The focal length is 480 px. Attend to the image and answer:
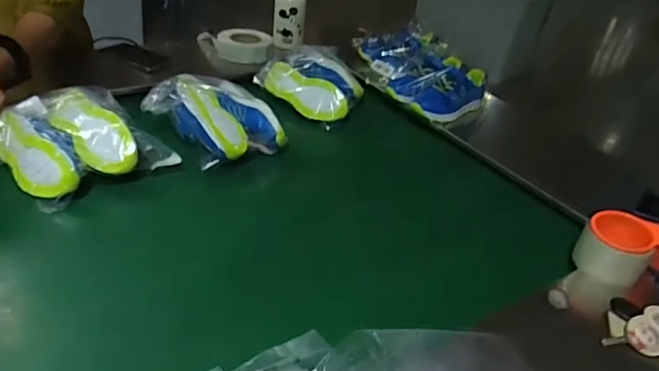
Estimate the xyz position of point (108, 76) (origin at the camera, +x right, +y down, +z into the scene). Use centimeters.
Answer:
(-50.0, -24.8, 109.5)

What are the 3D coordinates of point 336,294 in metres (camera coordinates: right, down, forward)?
(0.013, 0.186, 0.831)

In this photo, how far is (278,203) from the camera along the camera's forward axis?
88.4cm

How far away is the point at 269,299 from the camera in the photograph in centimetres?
83.8

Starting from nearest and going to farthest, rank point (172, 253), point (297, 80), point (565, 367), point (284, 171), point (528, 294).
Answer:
point (565, 367)
point (528, 294)
point (172, 253)
point (284, 171)
point (297, 80)

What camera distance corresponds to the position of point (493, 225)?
73.8 cm

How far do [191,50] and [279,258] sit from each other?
0.625 metres

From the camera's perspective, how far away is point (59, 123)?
78.3 centimetres

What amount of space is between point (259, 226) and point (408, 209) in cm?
26.8

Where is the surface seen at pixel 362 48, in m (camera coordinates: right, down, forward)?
(0.086, -0.358, 1.266)

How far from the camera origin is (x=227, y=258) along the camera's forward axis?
0.848 meters

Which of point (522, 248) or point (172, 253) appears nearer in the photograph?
point (522, 248)

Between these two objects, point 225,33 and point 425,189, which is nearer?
point 425,189

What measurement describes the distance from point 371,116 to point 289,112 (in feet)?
0.589

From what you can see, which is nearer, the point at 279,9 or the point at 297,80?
the point at 297,80

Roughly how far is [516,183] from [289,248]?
40.2 centimetres

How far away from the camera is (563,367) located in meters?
0.624

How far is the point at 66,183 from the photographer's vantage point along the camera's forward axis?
693 mm

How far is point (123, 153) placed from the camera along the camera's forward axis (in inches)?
29.25

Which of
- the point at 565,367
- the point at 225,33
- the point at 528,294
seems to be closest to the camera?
the point at 565,367

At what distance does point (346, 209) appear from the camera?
0.869 meters

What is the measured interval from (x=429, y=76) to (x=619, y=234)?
0.528 m

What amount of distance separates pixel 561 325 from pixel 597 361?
0.069 metres
